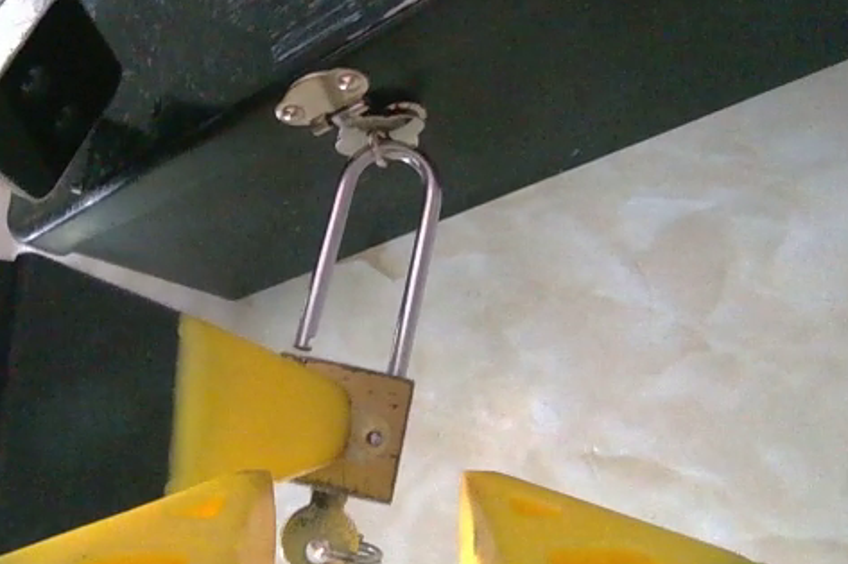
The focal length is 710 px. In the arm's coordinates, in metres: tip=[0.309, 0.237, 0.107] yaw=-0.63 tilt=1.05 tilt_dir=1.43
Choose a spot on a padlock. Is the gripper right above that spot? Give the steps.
Padlock: at (368, 430)
Spot straight below the gripper: (628, 524)
Offset right in the image ≈ -0.030 m
Offset up in the image ≈ 0.017 m
Image right, in the arm's axes = (cos(yaw), sin(yaw)) = (cos(-0.63), sin(-0.63)) = (0.808, -0.589)
Image up, in the arm's axes = (-sin(yaw), cos(yaw)) = (0.589, 0.808)
Move = offset right · image right + offset up · image up = -0.030 · (0.808, -0.589) + 0.017 · (0.589, 0.808) = (-0.014, 0.031) m
New position = tip + move = (0.309, 0.237) + (-0.014, 0.031) = (0.295, 0.268) m
Distance to move = √((-0.014)² + 0.031²) = 0.034 m
Lined up (within 0.02 m)? 0.034 ≥ 0.02, so no
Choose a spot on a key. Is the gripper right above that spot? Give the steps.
Key: at (320, 543)
Spot straight below the gripper: (628, 524)
Offset right in the image ≈ -0.041 m
Offset up in the image ≈ -0.004 m
Image right, in the arm's axes = (cos(yaw), sin(yaw)) = (cos(-0.63), sin(-0.63)) = (0.808, -0.589)
Image up, in the arm's axes = (-sin(yaw), cos(yaw)) = (0.589, 0.808)
Move = offset right · image right + offset up · image up = -0.041 · (0.808, -0.589) + (-0.004) · (0.589, 0.808) = (-0.035, 0.021) m
New position = tip + move = (0.309, 0.237) + (-0.035, 0.021) = (0.274, 0.258) m
Distance to move = √((-0.035)² + 0.021²) = 0.041 m
Lined up (within 0.02 m)? 0.041 ≥ 0.02, so no
